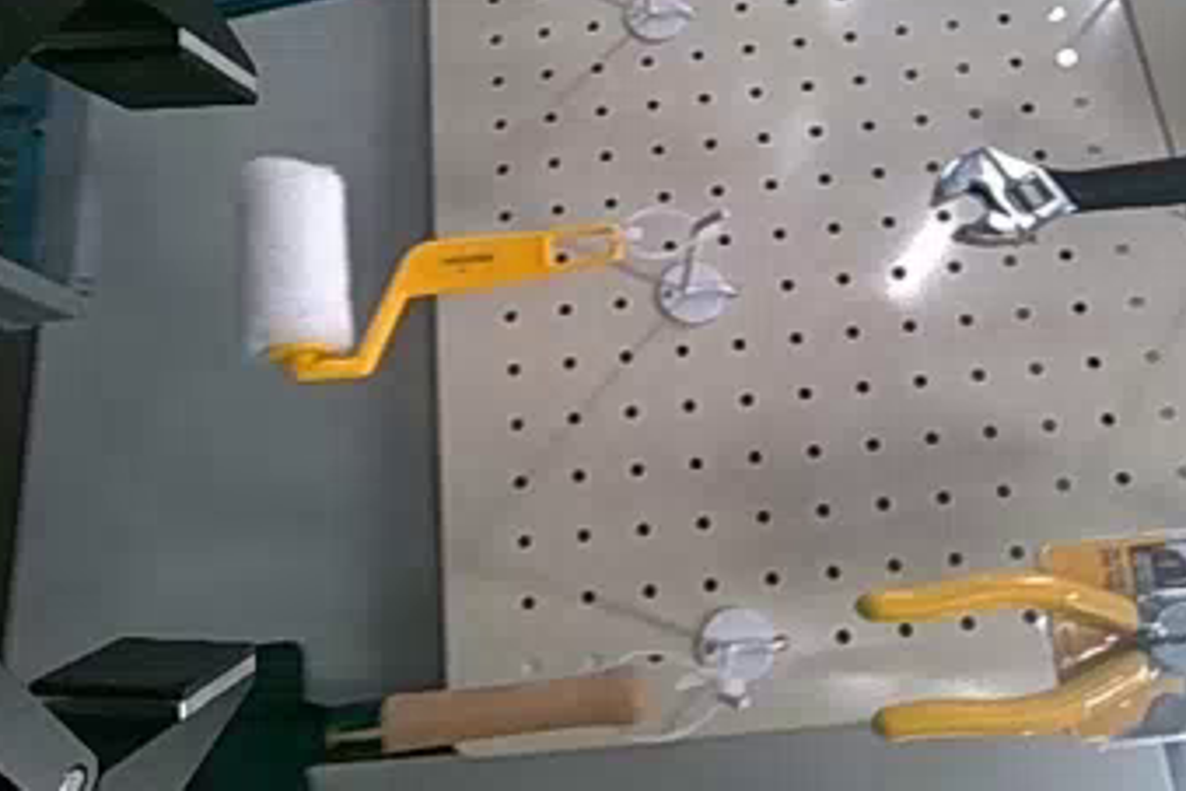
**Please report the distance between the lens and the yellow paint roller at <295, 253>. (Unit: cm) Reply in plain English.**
From the lens, the yellow paint roller at <295, 253> is about 29.5 centimeters away.

